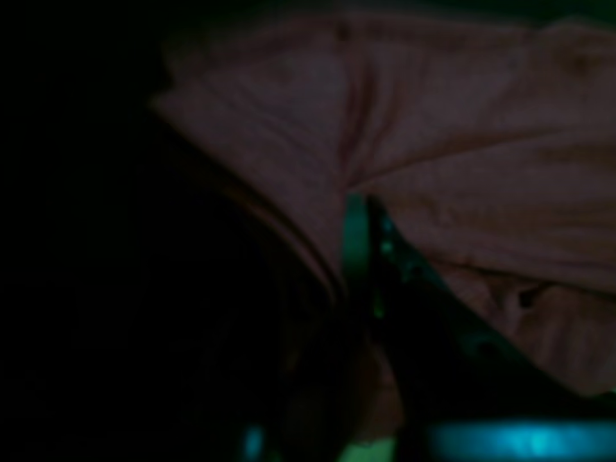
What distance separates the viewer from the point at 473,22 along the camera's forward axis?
15.6 cm

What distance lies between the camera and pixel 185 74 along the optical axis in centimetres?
13.3

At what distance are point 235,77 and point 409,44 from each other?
78 mm

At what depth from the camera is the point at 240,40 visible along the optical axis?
135mm

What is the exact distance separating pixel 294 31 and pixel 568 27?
0.479 ft

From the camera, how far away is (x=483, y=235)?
16.3cm

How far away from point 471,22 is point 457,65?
0.067ft

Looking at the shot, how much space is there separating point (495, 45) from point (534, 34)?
25 millimetres

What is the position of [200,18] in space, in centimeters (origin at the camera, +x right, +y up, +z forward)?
(-3.9, 7.8, 13.2)

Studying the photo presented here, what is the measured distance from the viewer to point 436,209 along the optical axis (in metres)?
0.159

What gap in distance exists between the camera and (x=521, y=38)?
163 millimetres

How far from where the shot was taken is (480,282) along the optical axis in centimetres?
16.1

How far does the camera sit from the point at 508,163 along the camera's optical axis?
0.170 m

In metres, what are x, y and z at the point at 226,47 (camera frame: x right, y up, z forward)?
(-0.030, 0.069, 0.135)

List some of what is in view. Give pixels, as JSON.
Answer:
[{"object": "fabric", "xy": [532, 160]}]
